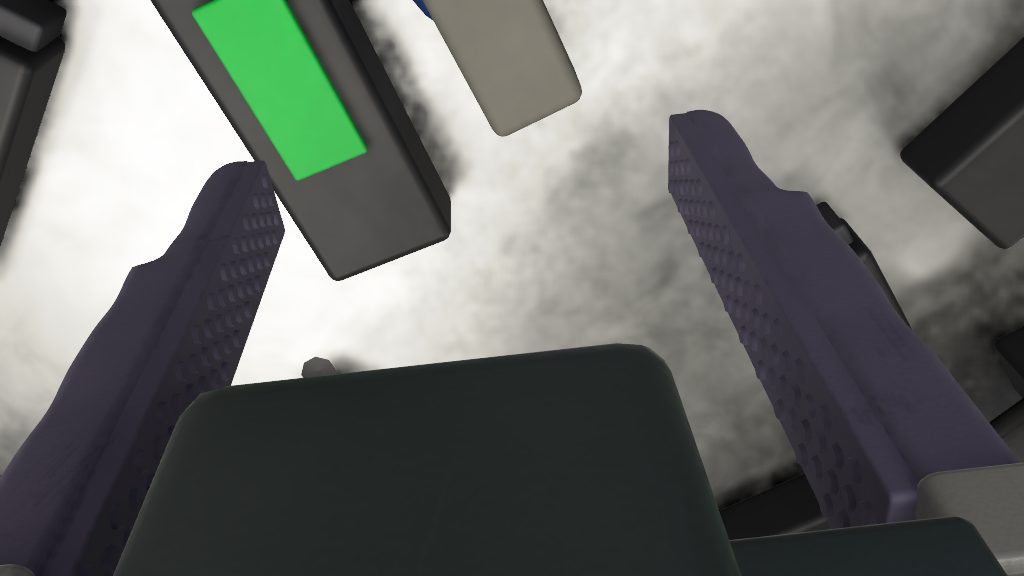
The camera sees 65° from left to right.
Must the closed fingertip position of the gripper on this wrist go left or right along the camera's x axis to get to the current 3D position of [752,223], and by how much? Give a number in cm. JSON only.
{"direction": "right", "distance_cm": 4.5}

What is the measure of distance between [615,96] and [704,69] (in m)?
0.05

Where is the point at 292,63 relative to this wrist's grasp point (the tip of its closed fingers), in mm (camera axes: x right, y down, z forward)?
(-102, -89, 238)

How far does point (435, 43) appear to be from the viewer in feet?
1.51

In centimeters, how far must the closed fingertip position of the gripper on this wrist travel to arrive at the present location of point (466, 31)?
23.7

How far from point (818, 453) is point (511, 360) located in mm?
60

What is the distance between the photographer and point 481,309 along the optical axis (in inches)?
22.19

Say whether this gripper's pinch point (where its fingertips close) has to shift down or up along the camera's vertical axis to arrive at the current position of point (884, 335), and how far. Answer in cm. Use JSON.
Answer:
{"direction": "down", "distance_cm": 2.9}

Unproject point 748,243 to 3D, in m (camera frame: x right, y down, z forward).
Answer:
(0.035, -0.007, 0.119)

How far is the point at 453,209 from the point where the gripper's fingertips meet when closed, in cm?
35.4

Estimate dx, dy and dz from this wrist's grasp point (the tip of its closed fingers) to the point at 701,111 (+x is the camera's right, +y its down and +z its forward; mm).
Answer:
(46, -11, -7)

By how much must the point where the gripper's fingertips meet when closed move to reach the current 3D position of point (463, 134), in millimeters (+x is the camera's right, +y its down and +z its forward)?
(-21, -70, 324)

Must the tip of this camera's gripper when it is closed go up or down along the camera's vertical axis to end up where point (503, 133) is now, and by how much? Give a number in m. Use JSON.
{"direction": "up", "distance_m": 0.055}

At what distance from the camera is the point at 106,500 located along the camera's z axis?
3.50 inches

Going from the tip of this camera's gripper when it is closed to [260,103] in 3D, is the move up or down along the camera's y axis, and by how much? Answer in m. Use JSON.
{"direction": "up", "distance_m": 0.071}

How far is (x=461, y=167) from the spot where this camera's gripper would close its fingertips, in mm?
341

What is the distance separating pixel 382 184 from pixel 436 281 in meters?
0.11

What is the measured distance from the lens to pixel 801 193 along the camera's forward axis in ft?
0.42

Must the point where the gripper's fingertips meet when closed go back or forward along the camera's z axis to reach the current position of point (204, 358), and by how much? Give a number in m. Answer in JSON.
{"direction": "back", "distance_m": 0.048}

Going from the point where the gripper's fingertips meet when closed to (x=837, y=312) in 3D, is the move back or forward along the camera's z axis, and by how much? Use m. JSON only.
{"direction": "back", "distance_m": 0.064}
